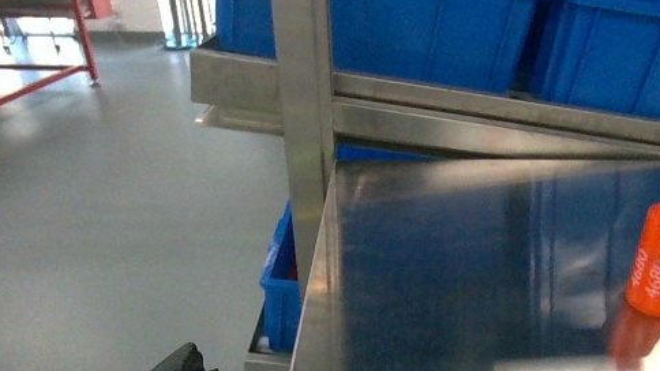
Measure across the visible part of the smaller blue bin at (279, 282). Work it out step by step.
Real size ≈ 22.9 cm
Opposite edges: (274, 234), (286, 350)
Apparent size = √((286 − 274)² + (350 − 234)²) = 117 px
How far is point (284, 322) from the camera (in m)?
1.01
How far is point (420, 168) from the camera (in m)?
0.71
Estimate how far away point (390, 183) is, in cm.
67.4
